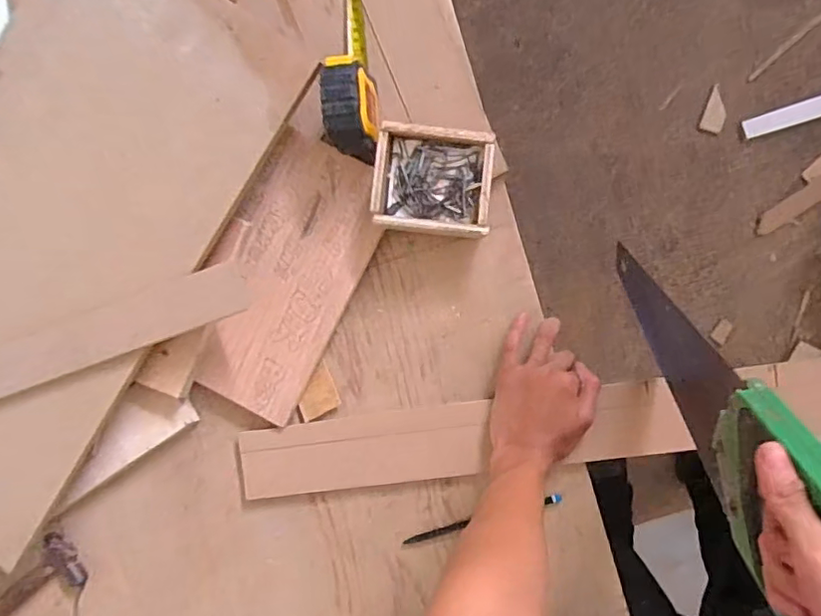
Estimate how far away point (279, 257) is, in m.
0.583
